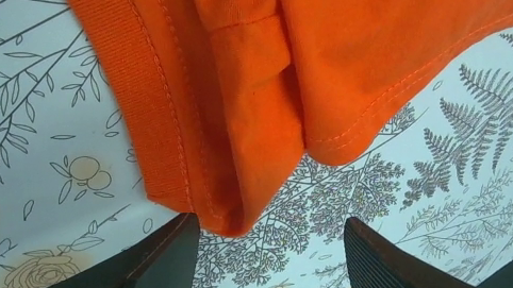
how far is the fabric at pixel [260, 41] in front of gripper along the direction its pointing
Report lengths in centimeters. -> Close to 2.8 cm.
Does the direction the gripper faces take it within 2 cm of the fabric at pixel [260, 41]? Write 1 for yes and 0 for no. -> 0
